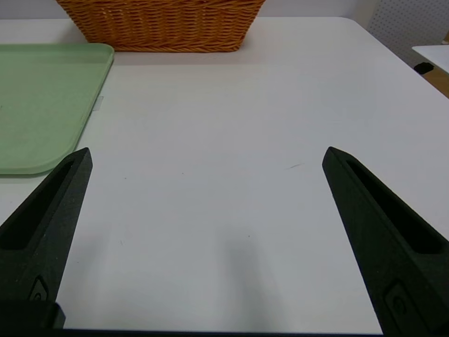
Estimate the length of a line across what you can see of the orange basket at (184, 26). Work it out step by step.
True size ~ 23.8 cm
Opposite edges: (77, 26), (249, 26)
Size in pixels = 249 - 77 = 172 px
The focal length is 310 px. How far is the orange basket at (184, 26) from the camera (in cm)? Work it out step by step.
Distance from the camera = focal length * true size / size in pixels = 310 * 23.8 / 172 = 42.9 cm
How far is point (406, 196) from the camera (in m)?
0.237
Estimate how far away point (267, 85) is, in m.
0.378
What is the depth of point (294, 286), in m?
0.184
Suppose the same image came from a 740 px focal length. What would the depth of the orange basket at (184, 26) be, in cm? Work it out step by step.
Distance from the camera = focal length * true size / size in pixels = 740 * 23.8 / 172 = 102.4 cm
